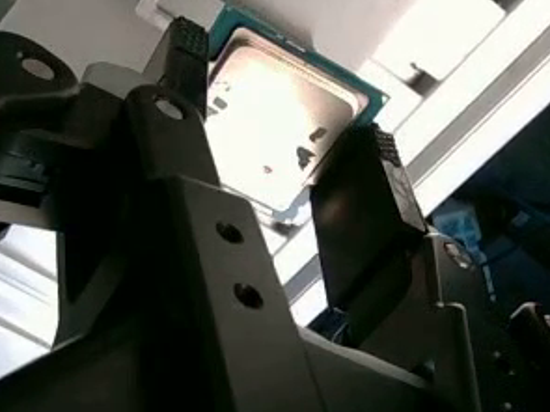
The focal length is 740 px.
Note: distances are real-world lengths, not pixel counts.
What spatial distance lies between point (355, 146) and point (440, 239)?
31 mm

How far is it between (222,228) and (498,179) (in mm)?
1249

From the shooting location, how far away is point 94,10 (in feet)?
0.78

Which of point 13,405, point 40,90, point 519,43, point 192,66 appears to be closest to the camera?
point 13,405

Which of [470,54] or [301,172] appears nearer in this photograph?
[301,172]

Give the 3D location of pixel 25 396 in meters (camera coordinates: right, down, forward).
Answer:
(-0.023, 0.018, 0.067)

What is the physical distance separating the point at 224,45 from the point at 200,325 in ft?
0.26

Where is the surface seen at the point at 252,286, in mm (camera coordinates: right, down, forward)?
(-3, 9, 83)

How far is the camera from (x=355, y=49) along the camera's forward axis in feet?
0.81

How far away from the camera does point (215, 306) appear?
0.252 ft

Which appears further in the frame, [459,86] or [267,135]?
[459,86]

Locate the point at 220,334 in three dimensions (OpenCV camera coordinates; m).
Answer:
(-0.005, 0.013, 0.074)

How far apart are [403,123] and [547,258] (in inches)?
46.34

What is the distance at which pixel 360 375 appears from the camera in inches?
3.56

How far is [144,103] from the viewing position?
0.352 feet

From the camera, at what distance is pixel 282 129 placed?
15.0cm

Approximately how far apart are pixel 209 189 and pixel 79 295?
1.01 inches

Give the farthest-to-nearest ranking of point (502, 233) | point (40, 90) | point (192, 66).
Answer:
point (502, 233)
point (192, 66)
point (40, 90)

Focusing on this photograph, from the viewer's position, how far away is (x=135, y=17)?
240 millimetres

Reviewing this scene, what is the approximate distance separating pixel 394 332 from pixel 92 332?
53mm

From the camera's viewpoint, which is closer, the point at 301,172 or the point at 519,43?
the point at 301,172

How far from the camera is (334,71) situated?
0.15 meters

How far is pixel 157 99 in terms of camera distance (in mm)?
111
